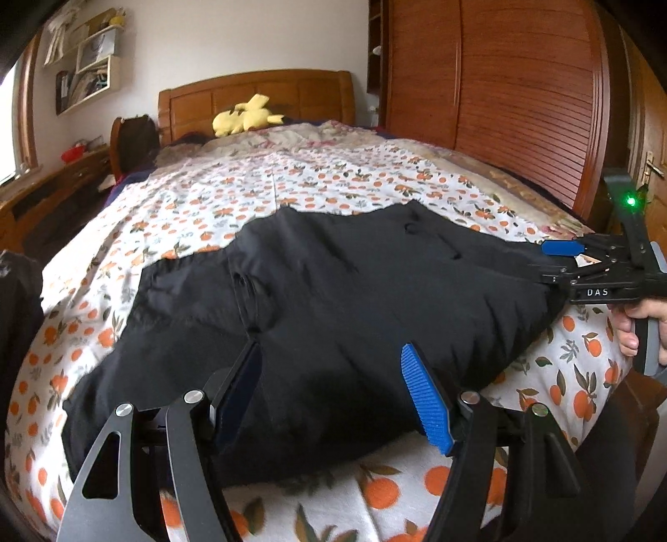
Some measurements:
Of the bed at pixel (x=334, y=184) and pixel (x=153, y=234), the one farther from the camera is the bed at pixel (x=334, y=184).
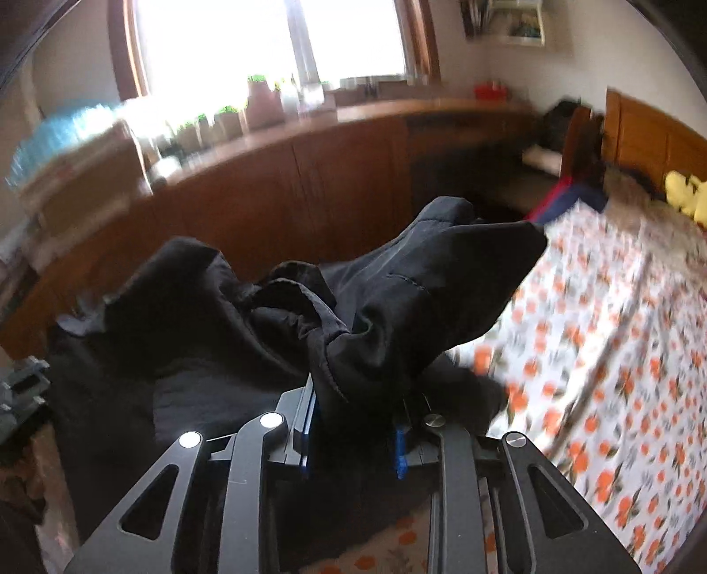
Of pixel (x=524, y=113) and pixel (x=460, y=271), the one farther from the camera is pixel (x=524, y=113).
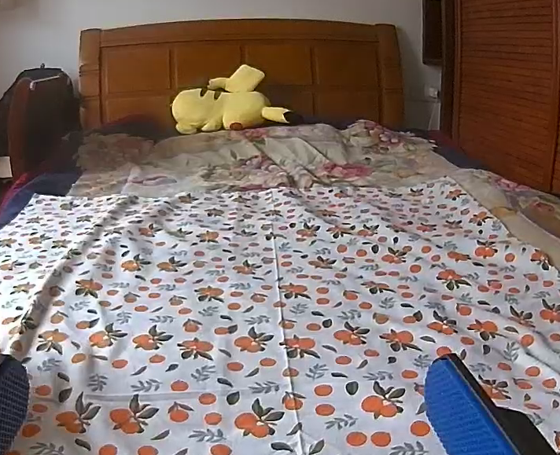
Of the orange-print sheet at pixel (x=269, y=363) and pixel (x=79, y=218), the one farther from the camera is pixel (x=79, y=218).
